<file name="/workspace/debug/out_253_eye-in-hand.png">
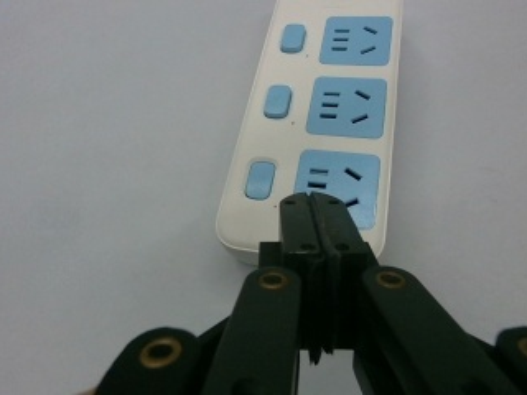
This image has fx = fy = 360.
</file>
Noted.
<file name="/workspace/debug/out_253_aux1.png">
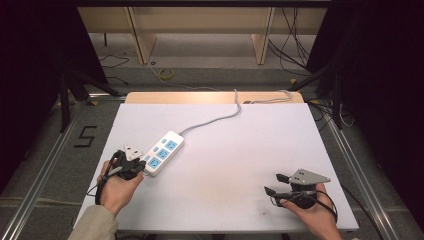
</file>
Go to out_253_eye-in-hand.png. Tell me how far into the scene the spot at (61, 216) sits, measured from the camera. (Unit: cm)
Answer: approximately 20.8 cm
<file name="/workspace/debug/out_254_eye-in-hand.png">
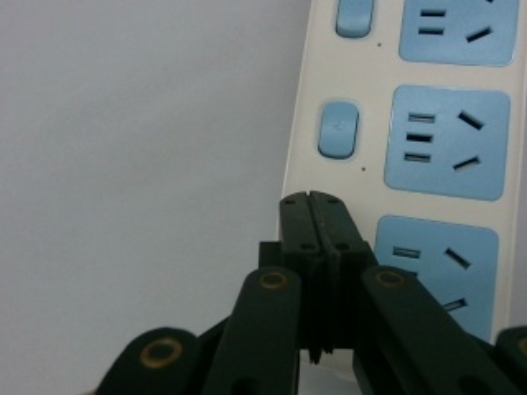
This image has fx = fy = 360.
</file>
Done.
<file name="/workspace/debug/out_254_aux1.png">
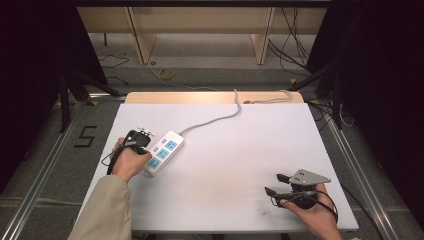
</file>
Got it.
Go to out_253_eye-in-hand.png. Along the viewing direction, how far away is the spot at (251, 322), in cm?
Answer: approximately 6.0 cm
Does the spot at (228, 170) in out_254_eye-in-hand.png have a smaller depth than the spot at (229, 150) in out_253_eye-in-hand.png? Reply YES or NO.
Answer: YES
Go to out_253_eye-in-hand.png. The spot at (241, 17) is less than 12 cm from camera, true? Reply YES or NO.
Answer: NO
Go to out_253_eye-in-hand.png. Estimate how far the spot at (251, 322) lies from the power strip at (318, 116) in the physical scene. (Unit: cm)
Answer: approximately 12.4 cm
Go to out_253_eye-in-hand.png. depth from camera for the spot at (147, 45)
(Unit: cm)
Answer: approximately 25.6 cm
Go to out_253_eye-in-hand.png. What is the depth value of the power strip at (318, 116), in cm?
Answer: approximately 16.5 cm
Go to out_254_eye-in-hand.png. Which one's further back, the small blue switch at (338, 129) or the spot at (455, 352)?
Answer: the small blue switch at (338, 129)
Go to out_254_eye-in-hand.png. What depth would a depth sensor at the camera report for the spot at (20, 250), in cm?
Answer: approximately 17.2 cm
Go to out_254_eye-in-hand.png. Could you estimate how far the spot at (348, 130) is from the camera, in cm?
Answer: approximately 11.2 cm
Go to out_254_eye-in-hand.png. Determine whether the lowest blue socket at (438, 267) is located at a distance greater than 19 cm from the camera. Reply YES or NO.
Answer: NO
